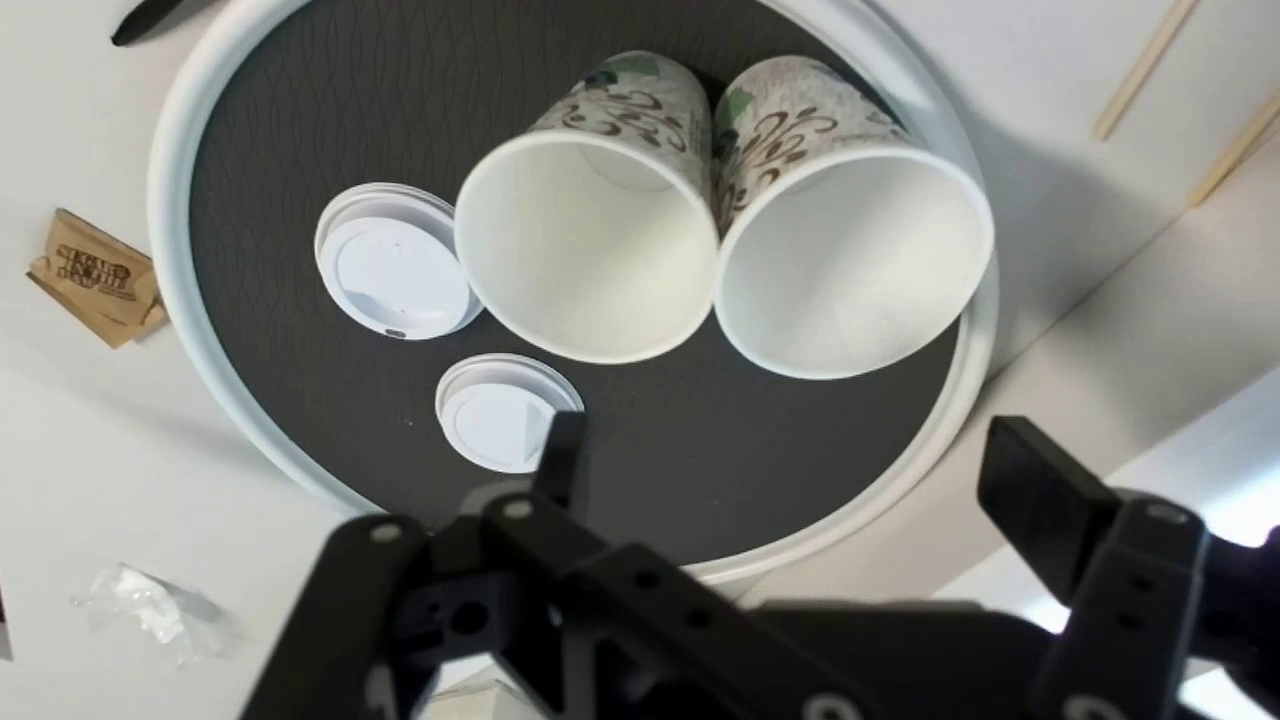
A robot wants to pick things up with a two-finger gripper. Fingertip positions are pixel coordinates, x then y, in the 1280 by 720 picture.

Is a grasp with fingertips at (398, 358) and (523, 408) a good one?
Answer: No

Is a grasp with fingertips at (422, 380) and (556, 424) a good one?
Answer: Yes

